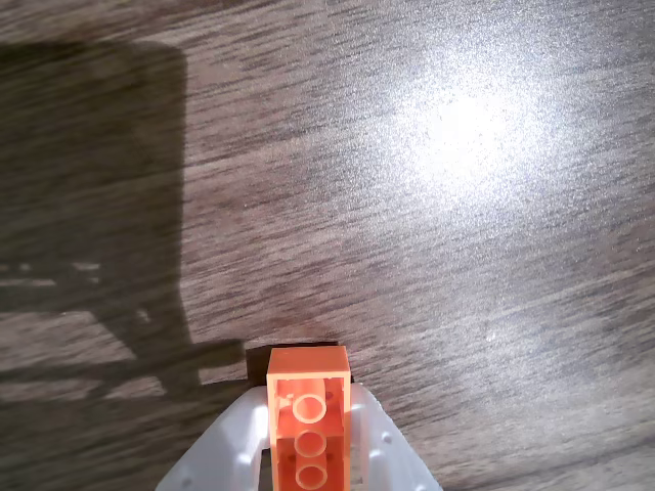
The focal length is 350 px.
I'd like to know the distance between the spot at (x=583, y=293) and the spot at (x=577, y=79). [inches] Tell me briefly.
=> ~2.0 inches
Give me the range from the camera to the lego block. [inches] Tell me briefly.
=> About 3.3 inches.
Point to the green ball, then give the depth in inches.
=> I don't see any green ball in this image.
